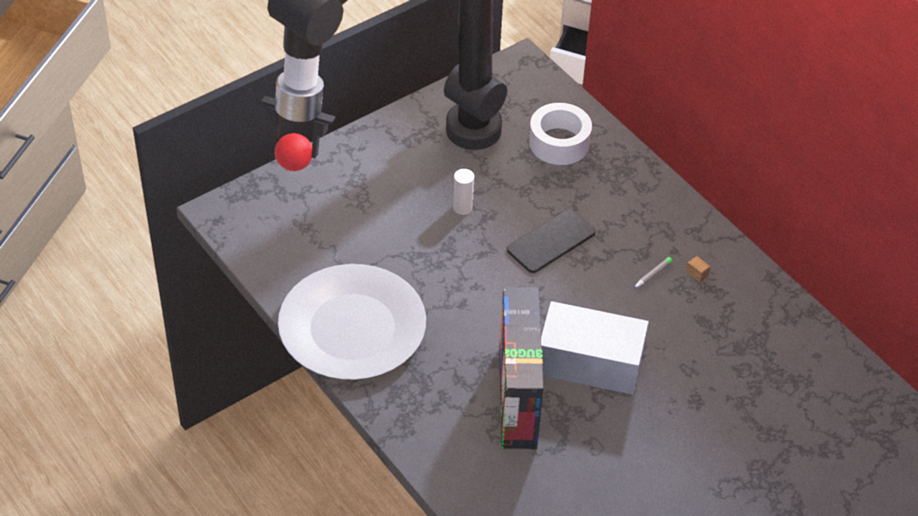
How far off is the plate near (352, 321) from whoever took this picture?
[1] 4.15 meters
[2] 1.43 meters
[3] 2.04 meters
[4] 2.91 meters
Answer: 4
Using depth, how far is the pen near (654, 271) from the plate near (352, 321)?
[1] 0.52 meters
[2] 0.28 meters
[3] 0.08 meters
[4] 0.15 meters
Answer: 1
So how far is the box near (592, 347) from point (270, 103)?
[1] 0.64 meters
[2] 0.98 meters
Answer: 1
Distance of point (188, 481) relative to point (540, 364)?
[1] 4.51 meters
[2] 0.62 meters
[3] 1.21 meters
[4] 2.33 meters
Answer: 3
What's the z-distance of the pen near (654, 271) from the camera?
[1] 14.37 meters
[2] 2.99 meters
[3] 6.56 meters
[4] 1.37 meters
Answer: 2
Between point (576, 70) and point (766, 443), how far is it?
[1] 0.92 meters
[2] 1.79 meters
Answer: 2
